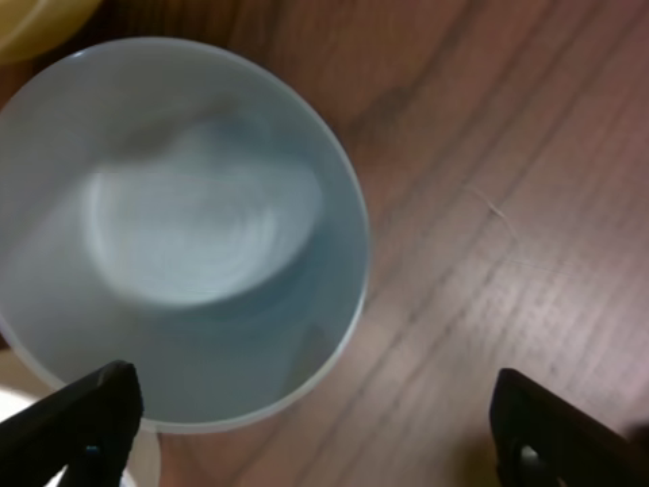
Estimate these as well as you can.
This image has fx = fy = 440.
Pixel (444, 374) vs pixel (194, 122): is the first one nearer the camera?
(1) No
(2) Yes
1
What depth does the camera see pixel (344, 42) at?
(1) 15.6cm
(2) 64.4cm
(3) 40.2cm
(4) 25.0cm
1
what depth is pixel (613, 237) at
(1) 3.6cm
(2) 1.7cm
(3) 8.0cm
(4) 17.5cm
4
Tell me how far into the scene pixel (83, 253) sits, measured from the camera.
(1) 24.1cm
(2) 34.0cm
(3) 17.1cm
(4) 12.1cm
3
